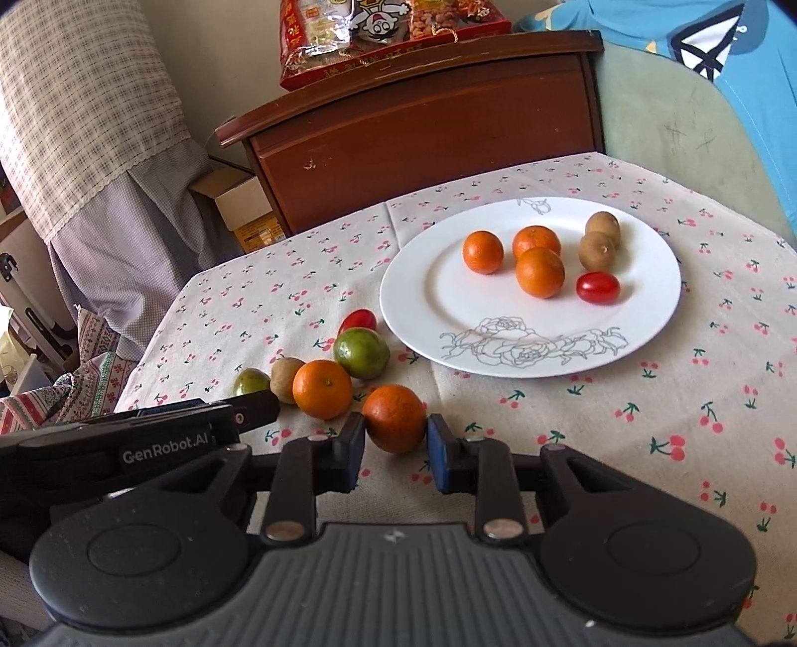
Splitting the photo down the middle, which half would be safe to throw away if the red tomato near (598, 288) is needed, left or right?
Left

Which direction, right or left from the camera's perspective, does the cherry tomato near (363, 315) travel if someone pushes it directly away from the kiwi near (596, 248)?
Left

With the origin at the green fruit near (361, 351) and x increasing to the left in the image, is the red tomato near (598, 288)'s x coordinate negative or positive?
Negative

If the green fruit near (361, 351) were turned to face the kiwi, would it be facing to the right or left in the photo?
Right

